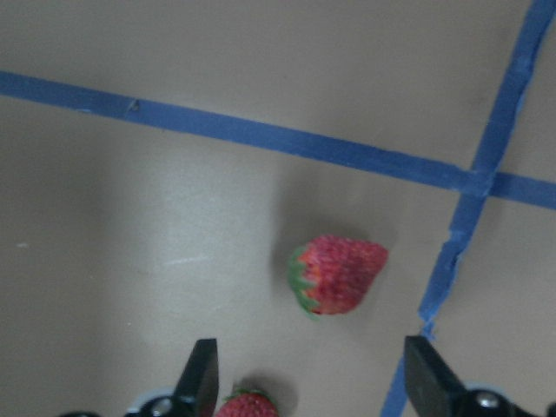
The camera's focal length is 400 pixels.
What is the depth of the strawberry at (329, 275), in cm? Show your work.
Physical size: about 3.5 cm
Edges: (288, 275), (376, 275)
Apparent size = 376 - 288 = 88 px
Distance = focal length * physical size / apparent size = 400 * 3.5 / 88 = 15.9 cm
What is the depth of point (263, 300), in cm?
18.0
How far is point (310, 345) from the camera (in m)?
0.185
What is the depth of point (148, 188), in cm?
17.1
